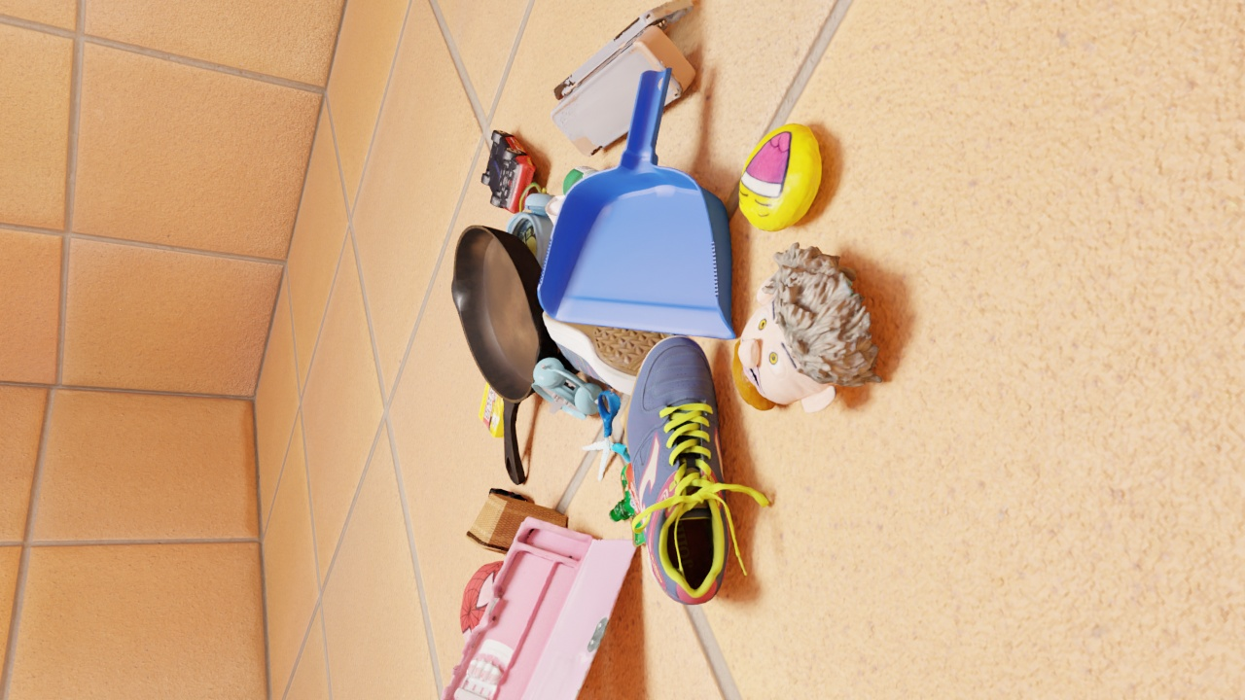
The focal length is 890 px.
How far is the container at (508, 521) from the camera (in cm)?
108.2
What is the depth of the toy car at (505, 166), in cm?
128.6
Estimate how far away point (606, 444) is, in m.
0.98
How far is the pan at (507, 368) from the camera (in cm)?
115.1
